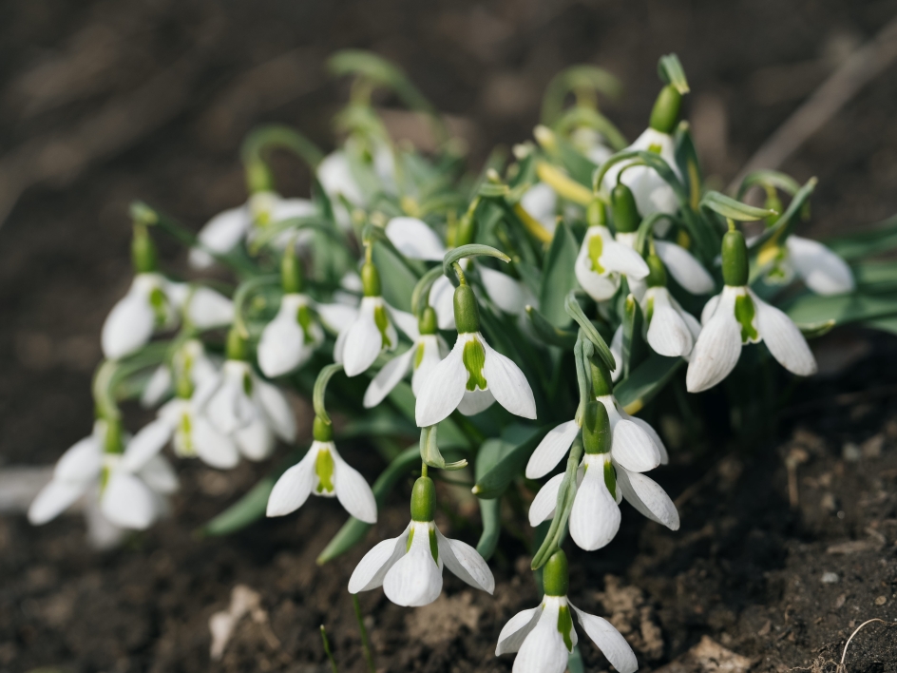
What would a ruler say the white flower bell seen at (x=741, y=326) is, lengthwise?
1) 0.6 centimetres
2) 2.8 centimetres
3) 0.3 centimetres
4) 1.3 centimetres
2)
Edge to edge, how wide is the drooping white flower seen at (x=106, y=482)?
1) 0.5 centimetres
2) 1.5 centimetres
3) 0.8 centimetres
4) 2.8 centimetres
4)
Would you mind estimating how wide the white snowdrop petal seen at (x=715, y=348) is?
0.9 centimetres
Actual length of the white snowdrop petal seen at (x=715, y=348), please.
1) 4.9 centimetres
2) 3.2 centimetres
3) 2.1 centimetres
3)
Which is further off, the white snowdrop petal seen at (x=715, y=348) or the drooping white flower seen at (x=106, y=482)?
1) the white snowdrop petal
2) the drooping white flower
2)
